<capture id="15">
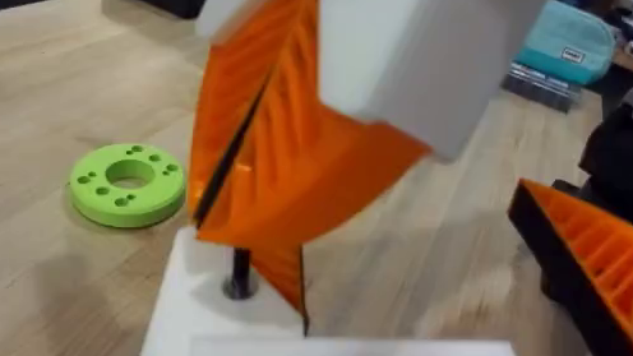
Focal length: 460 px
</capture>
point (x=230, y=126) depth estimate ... 153 millimetres
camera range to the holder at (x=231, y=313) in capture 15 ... 117 millimetres
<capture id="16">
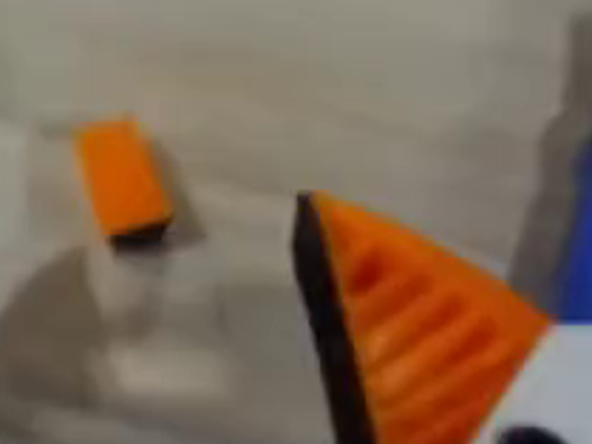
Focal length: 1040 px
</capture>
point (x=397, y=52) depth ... 381 millimetres
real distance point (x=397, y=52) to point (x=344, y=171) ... 47 millimetres
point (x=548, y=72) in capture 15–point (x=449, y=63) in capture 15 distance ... 774 millimetres
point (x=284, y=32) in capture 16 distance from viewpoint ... 375 millimetres
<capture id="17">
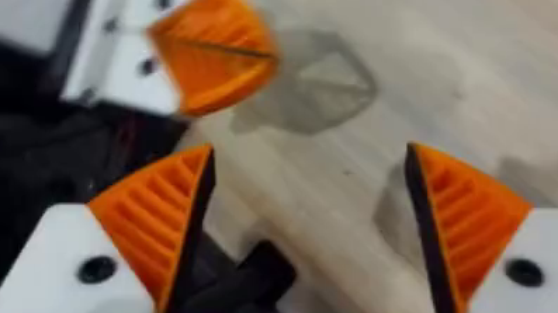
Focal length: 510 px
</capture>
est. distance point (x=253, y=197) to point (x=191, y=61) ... 214 millimetres
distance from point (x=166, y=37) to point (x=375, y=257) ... 250 millimetres
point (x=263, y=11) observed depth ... 461 millimetres
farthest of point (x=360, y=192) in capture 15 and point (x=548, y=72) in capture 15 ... point (x=548, y=72) in capture 15
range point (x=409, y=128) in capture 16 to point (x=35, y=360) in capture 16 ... 154 millimetres
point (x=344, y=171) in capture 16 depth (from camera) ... 374 millimetres
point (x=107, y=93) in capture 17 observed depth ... 296 millimetres
